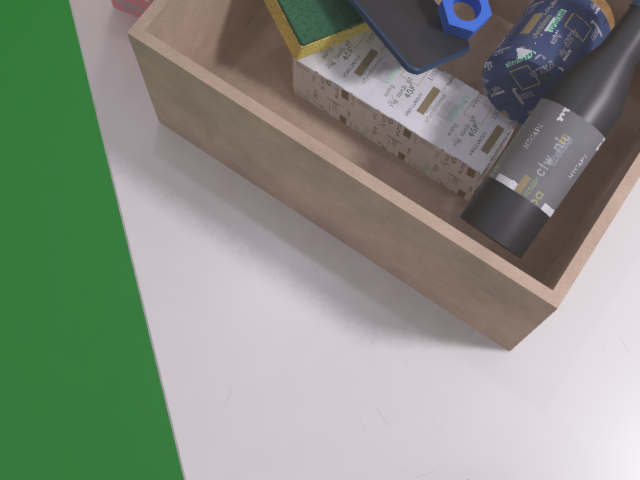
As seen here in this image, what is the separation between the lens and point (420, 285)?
0.837 meters

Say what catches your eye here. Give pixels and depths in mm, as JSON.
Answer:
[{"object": "jar", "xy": [542, 51], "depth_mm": 763}, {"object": "nut", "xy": [461, 26], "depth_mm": 785}]

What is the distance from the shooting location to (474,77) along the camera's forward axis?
3.027ft

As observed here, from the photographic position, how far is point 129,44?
0.932m

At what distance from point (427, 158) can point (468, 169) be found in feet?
0.157

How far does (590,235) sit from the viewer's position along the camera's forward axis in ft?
2.290

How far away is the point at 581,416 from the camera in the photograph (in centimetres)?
82.6

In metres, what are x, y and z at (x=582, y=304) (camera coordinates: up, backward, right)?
(-0.060, -0.857, 0.243)

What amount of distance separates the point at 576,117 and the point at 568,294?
0.208 m

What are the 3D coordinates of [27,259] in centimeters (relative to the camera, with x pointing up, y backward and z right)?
(-3.6, -170.3, -53.8)

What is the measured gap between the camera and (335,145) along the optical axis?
89.9cm

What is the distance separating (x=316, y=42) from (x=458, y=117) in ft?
0.471

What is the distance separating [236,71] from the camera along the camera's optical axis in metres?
0.921

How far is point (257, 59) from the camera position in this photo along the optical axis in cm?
92.5

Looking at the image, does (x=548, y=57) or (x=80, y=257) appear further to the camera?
(x=80, y=257)

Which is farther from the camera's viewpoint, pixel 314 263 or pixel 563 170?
pixel 314 263

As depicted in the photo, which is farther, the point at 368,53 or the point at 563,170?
the point at 368,53

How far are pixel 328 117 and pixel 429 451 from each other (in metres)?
0.331
